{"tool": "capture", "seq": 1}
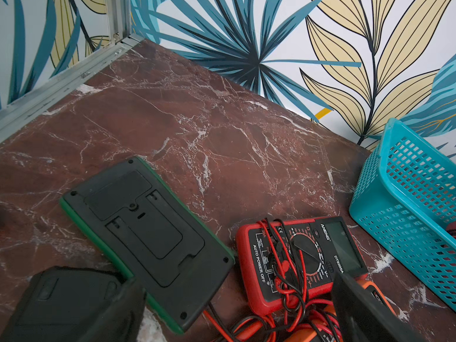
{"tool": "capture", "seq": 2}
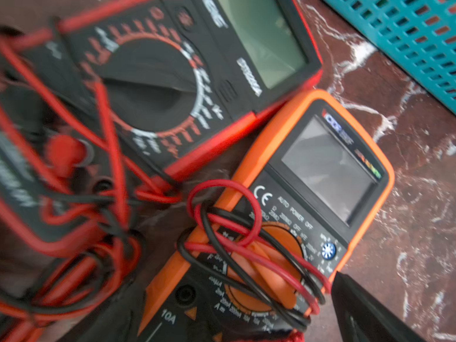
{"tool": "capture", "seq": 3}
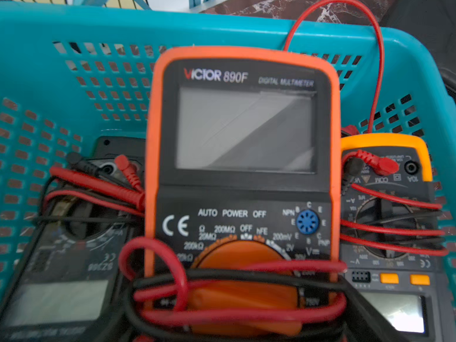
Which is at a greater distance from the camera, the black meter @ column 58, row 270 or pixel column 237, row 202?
The black meter @ column 58, row 270.
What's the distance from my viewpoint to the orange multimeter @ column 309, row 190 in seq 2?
About 10.7 cm.
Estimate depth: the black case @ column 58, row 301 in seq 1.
About 15.1 cm.
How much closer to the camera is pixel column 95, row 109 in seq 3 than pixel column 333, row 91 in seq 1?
26.3 cm.
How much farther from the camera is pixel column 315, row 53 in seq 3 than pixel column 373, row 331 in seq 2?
10.3 cm.
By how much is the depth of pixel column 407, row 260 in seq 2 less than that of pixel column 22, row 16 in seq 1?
11.6 cm.
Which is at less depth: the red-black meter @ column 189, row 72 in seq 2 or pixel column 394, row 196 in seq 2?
The red-black meter @ column 189, row 72 in seq 2.
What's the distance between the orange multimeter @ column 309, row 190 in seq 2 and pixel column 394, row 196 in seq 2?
About 12.9 cm.
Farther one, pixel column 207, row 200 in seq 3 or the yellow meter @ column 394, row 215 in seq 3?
The yellow meter @ column 394, row 215 in seq 3.
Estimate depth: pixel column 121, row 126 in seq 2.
About 9.5 cm.
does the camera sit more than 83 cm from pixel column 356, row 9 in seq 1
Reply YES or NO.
NO.
